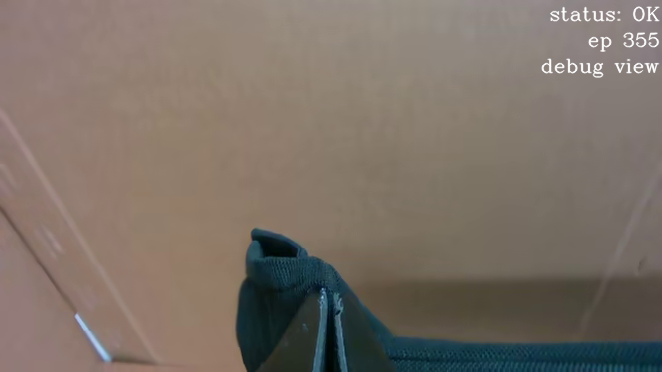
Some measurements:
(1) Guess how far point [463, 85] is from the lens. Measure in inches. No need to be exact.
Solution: The camera is 12 inches from point [463, 85].
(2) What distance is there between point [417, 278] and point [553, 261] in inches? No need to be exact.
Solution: Around 6 inches, point to point.
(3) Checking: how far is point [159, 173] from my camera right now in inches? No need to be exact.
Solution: 15 inches, roughly.
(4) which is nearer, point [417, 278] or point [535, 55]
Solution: Closer: point [535, 55]
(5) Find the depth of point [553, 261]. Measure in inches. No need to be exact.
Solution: Maybe 16 inches.
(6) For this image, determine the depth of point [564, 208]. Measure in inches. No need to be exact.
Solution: Somewhere near 14 inches.
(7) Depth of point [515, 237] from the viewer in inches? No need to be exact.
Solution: That's 15 inches.
